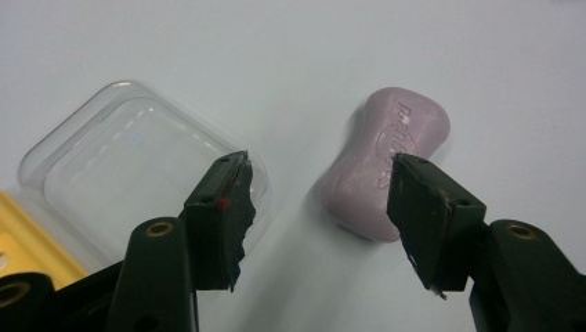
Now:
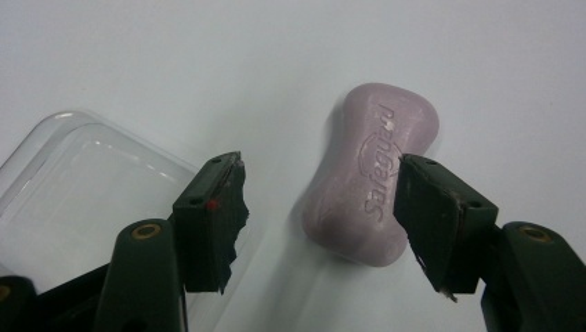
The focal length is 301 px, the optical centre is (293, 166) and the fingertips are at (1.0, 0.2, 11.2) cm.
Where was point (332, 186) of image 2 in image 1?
[350, 164]
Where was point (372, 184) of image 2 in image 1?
[386, 166]
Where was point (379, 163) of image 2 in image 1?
[394, 150]
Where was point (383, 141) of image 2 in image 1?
[399, 132]
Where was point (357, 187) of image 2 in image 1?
[372, 166]
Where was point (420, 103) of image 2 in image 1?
[435, 106]
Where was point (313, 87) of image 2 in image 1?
[341, 88]
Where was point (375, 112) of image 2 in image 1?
[394, 108]
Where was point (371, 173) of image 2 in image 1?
[386, 157]
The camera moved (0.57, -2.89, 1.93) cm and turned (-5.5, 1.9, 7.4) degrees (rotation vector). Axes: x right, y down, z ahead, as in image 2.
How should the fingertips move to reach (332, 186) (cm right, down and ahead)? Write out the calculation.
Match in image 1: (350, 164)
Lens distortion: small
Corrected for the turn = (350, 164) rotated by (5.5, -1.9, -7.4) degrees = (337, 128)
Parallax in y = 128 - 186 = -58 px
Pixels from centre = 128 - 166 = -38 px
Depth = (focal length * move down - pixels from centre * move ahead) / parallax = (301 * (-2.89) - (-38) * 1.93) / (-58) = (-869.89 - (-73.34)) / (-58) = -796.55 / (-58) = 13.7 cm
Right of the camera = (x - centre x) * depth / focal length = (332 - 293) * 13.7 / 301 = 1.8 cm
Down from the camera = (y - centre y) * depth / focal length = (186 - 166) * 13.7 / 301 = 0.9 cm
From the fingertips = (right, down, depth) - fingertips = (1.8, 0.9, 13.7) - (1.0, 0.2, 11.2) = (0.8, 0.7, 2.5) cm
Would the fingertips close on that exact spot? no
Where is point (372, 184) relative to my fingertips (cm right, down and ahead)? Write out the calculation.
Match in image 1: (386, 166)
Lens distortion: small
Corrected for the turn = (386, 166) rotated by (5.5, -1.9, -7.4) degrees = (373, 126)
Parallax in y = 126 - 184 = -58 px
Pixels from centre = 126 - 166 = -40 px
Depth = (focal length * move down - pixels from centre * move ahead) / parallax = (301 * (-2.89) - (-40) * 1.93) / (-58) = (-869.89 - (-77.2)) / (-58) = -792.69 / (-58) = 13.7 cm
Right of the camera = (x - centre x) * depth / focal length = (372 - 293) * 13.7 / 301 = 3.6 cm
Down from the camera = (y - centre y) * depth / focal length = (184 - 166) * 13.7 / 301 = 0.8 cm
From the fingertips = (right, down, depth) - fingertips = (3.6, 0.8, 13.7) - (1.0, 0.2, 11.2) = (2.6, 0.6, 2.5) cm
Would the fingertips close on that exact spot? no
